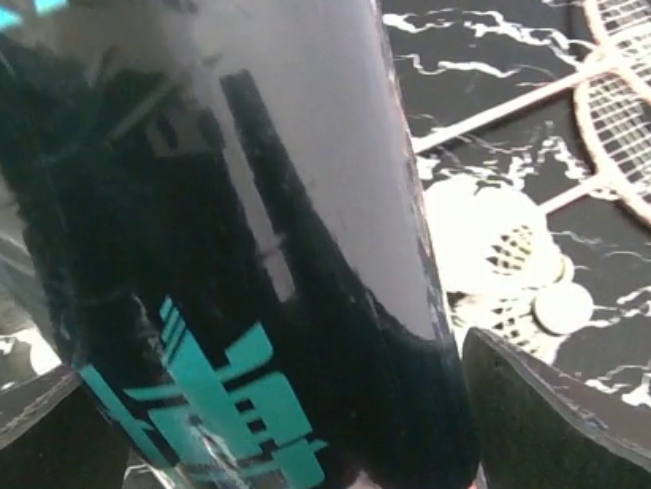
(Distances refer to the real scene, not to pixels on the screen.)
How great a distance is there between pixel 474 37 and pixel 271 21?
45.6cm

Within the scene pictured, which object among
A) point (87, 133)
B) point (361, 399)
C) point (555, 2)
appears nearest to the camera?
point (87, 133)

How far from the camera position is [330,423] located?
0.299ft

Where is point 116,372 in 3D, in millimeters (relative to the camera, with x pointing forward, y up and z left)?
(82, -17, 28)

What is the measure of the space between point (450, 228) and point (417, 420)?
0.267 meters

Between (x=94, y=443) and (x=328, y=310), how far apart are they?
0.058 meters

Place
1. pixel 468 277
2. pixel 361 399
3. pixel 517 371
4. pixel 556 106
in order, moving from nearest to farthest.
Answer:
pixel 361 399 → pixel 517 371 → pixel 468 277 → pixel 556 106

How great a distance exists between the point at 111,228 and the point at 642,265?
44.6 centimetres

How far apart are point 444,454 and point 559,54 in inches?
18.01

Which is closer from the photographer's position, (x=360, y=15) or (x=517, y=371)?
(x=360, y=15)

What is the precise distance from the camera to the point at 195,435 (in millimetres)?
89

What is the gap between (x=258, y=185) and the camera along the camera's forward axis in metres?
0.068

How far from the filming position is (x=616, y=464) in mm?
75

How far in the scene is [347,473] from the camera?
99 mm

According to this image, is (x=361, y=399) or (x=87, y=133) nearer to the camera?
(x=87, y=133)

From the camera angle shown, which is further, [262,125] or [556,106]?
[556,106]

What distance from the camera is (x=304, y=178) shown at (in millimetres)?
71

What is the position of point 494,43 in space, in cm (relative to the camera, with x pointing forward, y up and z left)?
(48.4, 15.4, -13.0)

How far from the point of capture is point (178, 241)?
0.225ft

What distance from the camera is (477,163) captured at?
0.435 meters

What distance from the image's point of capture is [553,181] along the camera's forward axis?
1.464 ft

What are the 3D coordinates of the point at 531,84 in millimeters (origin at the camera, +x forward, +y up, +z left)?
(475, 121, -156)
